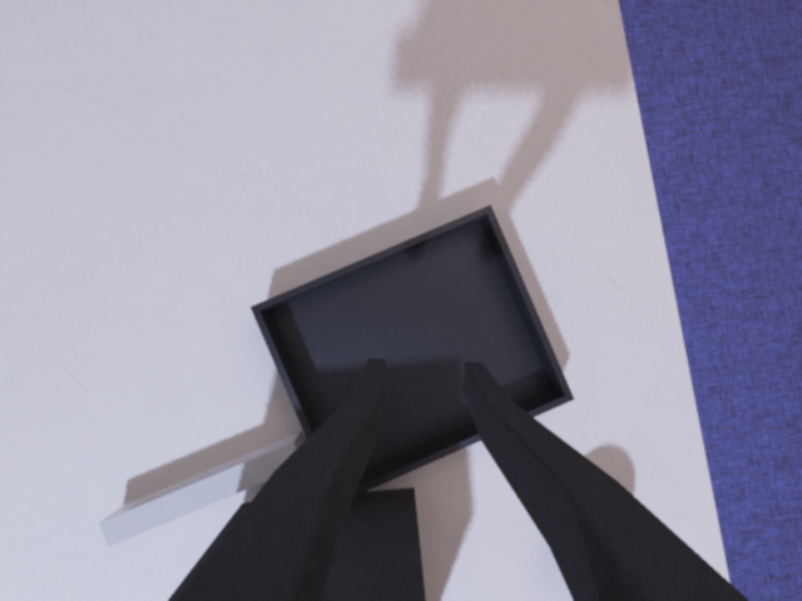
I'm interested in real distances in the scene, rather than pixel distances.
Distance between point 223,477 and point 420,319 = 13.3 centimeters
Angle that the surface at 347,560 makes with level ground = 90°
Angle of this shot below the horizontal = 89°
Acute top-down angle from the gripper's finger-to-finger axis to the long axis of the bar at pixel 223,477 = 24°
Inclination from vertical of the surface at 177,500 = 89°
